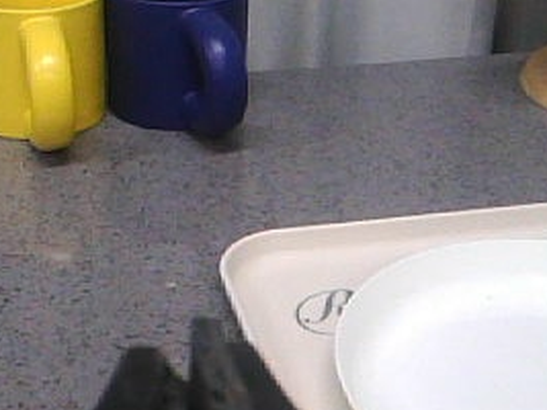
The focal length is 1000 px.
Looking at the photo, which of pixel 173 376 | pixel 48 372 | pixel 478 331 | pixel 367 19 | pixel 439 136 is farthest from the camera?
pixel 367 19

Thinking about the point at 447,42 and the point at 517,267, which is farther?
the point at 447,42

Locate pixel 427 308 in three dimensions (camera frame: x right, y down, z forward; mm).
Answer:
(65, 44, 439)

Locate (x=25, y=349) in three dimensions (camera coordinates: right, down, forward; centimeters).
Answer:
(-10.2, 6.0, 40.9)

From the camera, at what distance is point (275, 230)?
50.7 cm

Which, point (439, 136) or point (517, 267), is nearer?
point (517, 267)

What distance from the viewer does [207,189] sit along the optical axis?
54.2cm

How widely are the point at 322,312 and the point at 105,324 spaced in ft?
0.309

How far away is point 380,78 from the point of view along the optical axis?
0.694 metres

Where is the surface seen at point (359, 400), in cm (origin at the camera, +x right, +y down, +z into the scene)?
(3.2, 7.3, 38.2)

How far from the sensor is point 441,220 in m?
0.498

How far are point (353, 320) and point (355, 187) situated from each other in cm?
15.0

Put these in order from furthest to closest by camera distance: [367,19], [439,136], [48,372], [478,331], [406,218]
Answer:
1. [367,19]
2. [439,136]
3. [406,218]
4. [478,331]
5. [48,372]

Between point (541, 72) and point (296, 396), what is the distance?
14.48 inches

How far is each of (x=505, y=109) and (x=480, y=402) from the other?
301 mm

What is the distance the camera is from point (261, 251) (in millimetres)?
475

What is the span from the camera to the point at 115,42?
1.956 feet

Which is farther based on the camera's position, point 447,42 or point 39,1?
point 447,42

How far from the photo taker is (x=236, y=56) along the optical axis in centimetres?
55.3

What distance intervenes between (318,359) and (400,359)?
0.033 meters

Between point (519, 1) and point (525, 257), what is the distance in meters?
0.340

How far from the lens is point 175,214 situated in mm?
518

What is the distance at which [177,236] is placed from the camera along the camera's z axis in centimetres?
49.7
